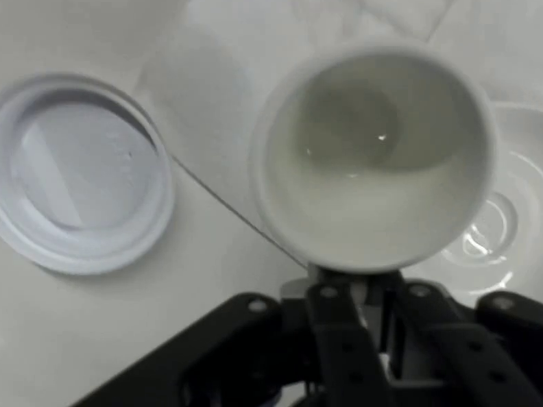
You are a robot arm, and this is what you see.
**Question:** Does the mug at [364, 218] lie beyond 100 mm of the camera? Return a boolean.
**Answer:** true

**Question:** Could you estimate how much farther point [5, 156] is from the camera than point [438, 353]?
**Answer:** The gap is 136 mm.

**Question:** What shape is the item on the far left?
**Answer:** It is round.

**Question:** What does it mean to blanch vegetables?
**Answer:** Boil briefly, then cool in ice water

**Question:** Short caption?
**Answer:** Gripper holding a white cup

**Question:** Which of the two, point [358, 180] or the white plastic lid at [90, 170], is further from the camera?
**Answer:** The white plastic lid at [90, 170] is farther.

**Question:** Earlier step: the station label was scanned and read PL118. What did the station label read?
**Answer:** The station label read PL118.

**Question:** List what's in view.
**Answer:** White cup, round white lid or dish, shiny white saucer-like item, black gripper

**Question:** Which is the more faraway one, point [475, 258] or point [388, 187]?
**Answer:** The more distant is point [475, 258].

